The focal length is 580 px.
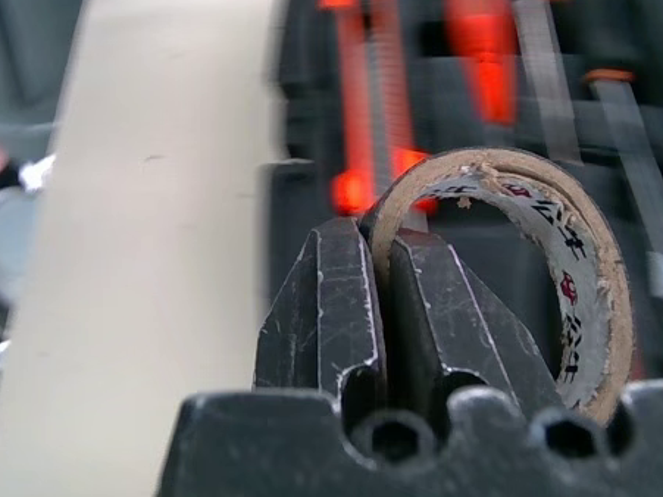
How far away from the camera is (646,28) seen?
0.201 m

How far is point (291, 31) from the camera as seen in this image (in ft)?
0.702

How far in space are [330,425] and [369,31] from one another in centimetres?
19.5

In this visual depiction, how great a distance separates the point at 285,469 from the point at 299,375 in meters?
0.016

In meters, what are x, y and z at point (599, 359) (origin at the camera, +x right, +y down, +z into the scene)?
(0.038, 0.016, 0.082)

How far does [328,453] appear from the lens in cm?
4.8

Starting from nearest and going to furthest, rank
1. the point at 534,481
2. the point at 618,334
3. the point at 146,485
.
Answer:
the point at 534,481, the point at 618,334, the point at 146,485

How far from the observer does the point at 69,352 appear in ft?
0.634

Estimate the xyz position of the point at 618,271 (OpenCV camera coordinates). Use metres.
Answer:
(0.042, 0.003, 0.084)

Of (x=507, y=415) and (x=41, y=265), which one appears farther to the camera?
(x=41, y=265)

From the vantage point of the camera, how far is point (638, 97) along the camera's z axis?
0.192m

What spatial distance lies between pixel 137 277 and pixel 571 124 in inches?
6.14

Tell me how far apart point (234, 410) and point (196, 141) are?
0.628 ft

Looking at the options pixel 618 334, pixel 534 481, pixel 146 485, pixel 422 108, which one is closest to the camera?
pixel 534 481

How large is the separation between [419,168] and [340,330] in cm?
3.1

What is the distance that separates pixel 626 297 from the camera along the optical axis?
8.5 cm

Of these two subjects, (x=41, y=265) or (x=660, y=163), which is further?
(x=41, y=265)

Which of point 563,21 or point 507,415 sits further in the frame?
point 563,21

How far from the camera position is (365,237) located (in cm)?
8.5

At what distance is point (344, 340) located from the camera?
0.063 m

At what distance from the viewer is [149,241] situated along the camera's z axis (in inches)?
8.24

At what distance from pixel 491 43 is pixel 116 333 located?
6.54 inches

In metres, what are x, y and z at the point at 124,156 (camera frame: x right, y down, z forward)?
(-0.082, -0.037, 0.229)
